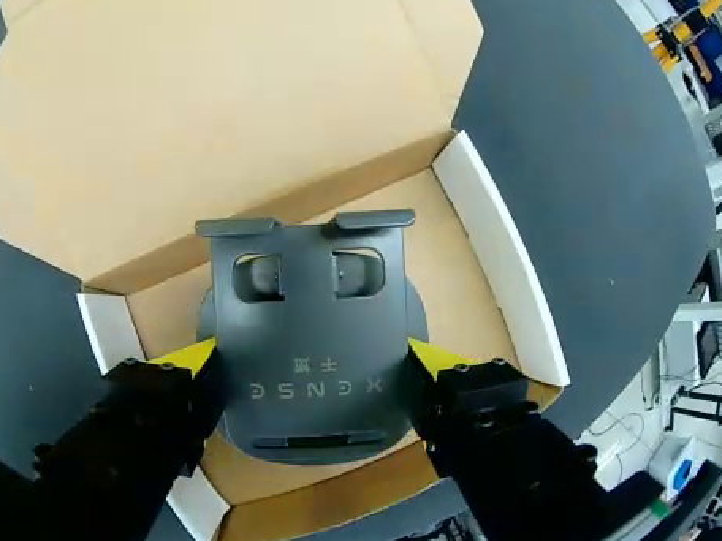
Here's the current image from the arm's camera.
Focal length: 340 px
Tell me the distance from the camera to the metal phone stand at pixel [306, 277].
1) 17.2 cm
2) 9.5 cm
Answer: 2) 9.5 cm
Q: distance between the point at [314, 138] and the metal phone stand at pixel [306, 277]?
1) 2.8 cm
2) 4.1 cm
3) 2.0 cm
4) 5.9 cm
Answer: 4) 5.9 cm
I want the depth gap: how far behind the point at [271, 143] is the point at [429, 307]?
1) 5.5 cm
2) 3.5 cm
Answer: 1) 5.5 cm
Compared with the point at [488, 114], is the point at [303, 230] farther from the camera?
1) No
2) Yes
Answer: 1) No
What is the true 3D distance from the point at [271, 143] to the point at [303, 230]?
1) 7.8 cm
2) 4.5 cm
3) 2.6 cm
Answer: 2) 4.5 cm
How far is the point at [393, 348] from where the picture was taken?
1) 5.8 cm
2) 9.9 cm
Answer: 2) 9.9 cm
